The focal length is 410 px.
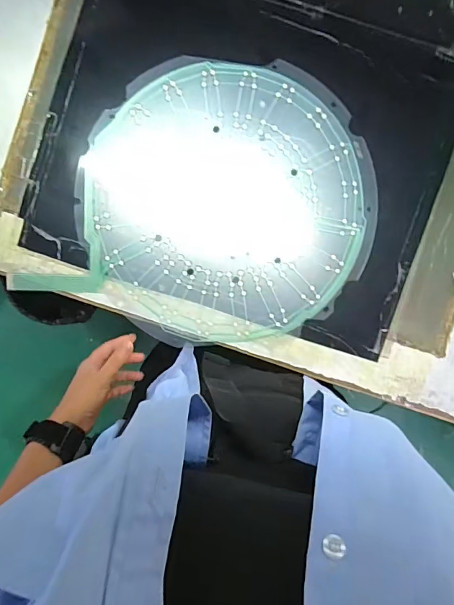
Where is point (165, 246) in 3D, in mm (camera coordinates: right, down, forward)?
(-78, -71, 522)

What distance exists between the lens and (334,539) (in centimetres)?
20.9

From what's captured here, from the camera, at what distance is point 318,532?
0.699ft

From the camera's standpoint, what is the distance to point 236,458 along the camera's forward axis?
328 millimetres

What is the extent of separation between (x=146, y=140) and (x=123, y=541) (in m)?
0.457

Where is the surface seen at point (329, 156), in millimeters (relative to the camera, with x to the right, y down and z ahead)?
(129, -183, 518)

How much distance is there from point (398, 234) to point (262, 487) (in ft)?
1.256

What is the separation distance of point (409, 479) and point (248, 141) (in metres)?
0.419

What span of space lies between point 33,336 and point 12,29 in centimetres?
124.4

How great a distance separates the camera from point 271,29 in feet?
1.711

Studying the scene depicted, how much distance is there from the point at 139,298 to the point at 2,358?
53.11 inches

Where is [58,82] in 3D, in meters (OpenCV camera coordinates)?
(-0.211, -0.275, 0.513)

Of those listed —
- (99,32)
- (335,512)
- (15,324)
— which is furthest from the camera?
(15,324)

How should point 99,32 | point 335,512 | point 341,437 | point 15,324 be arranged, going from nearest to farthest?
1. point 335,512
2. point 341,437
3. point 99,32
4. point 15,324

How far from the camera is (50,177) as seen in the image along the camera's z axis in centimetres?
51.6

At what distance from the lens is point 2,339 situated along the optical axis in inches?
60.54

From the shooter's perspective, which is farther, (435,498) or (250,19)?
(250,19)

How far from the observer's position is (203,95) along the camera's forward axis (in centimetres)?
51.3

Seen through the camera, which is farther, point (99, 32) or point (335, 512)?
point (99, 32)

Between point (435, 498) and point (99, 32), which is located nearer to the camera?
point (435, 498)

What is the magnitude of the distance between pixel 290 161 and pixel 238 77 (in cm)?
12.1

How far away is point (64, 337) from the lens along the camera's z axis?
162.6 centimetres

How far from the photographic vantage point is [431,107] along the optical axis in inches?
20.36
